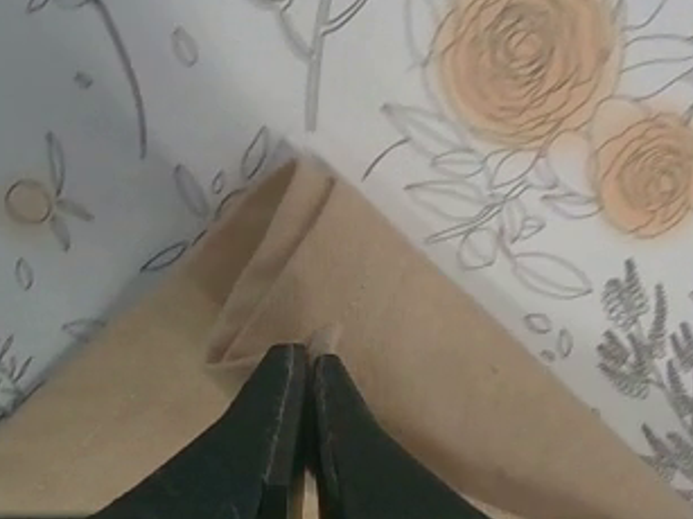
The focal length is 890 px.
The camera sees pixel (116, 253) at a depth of 6.8 in.
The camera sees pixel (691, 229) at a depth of 7.9 in.
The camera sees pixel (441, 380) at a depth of 7.9 in.
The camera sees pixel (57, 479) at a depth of 7.3 in.
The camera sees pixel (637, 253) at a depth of 7.9 in.
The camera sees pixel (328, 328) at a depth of 7.4 in.
